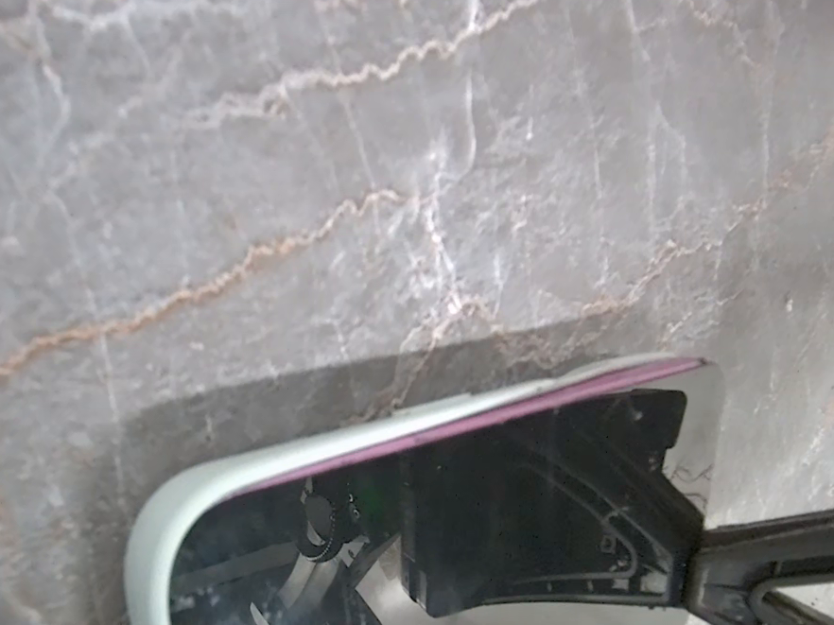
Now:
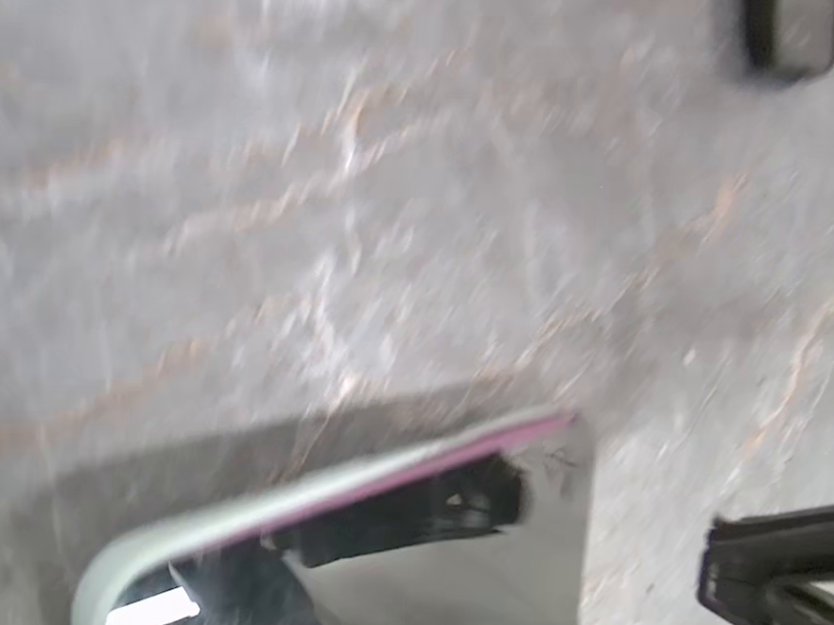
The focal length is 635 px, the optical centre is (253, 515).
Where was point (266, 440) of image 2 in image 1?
[362, 372]
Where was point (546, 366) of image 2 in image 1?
[655, 303]
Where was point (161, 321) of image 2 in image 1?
[250, 203]
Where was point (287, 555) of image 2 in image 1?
moved
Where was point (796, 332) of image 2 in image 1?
out of view
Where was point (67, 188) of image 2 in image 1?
[141, 5]
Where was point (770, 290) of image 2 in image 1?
out of view
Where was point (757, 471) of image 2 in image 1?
out of view
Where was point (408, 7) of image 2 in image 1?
out of view
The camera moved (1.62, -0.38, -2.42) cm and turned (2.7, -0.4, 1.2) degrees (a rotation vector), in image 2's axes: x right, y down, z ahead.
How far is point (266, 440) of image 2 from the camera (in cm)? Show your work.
Match in image 1: (362, 372)
Lens distortion: small, but non-square pixels can throw off triangulation
Estimated depth: about 13.1 cm
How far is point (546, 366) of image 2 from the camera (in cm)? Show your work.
Match in image 1: (655, 303)
Lens distortion: small, but non-square pixels can throw off triangulation
Estimated depth: about 18.5 cm
